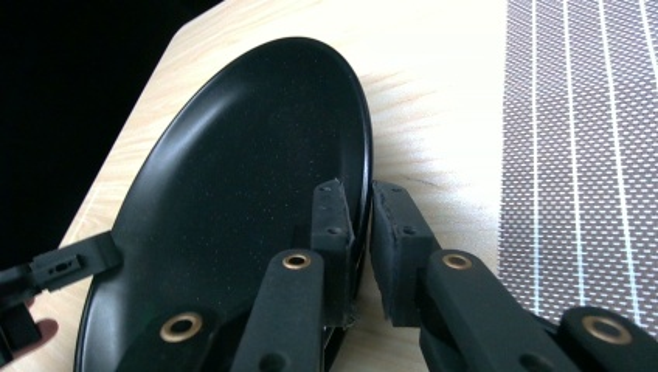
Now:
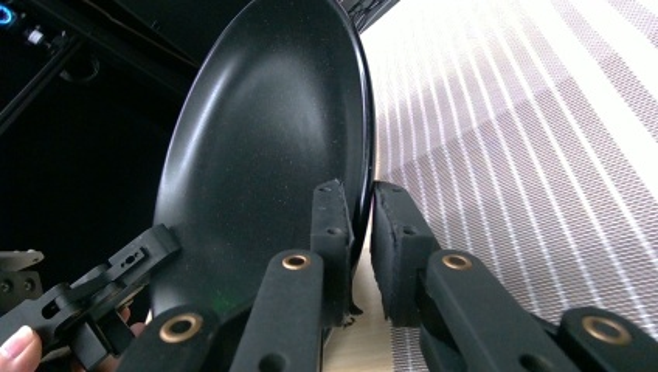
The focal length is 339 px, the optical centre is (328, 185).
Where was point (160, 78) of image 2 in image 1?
out of view
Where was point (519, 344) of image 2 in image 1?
on the gripper
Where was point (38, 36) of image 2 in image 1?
out of view
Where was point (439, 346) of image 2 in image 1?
on the gripper
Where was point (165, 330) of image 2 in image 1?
on the gripper
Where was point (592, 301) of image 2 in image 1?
out of view
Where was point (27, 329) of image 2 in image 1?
out of view
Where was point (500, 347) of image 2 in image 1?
on the gripper
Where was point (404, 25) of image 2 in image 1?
out of view
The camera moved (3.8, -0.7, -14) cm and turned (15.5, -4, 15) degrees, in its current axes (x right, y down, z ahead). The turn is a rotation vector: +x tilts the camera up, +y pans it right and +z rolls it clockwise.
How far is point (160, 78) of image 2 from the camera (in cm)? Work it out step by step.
In image 1: out of view, so can't triangulate
Depth by eye ≈ 147.4 cm
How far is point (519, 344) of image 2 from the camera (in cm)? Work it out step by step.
In image 1: it moves with the camera, so can't triangulate
Depth by eye ≈ 4.9 cm
